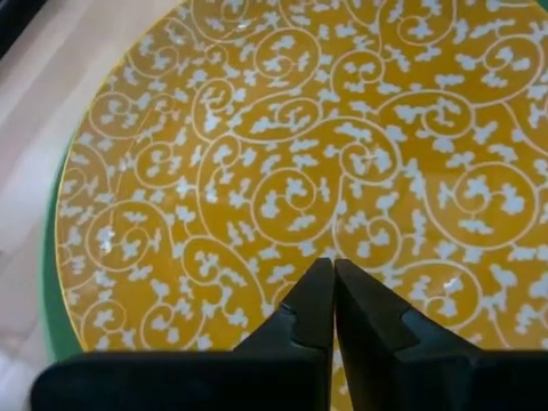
### Is the mustard-yellow plate at (330,148) nearer to the point the photo was taken from than point (504,335)? Answer yes or no.
no

### Of the two, point (217,289) and point (499,224), which one is farther back?
Farther: point (217,289)

### camera to point (10,142) distance pls
Answer in inches.
Estimated at 10.4 in.

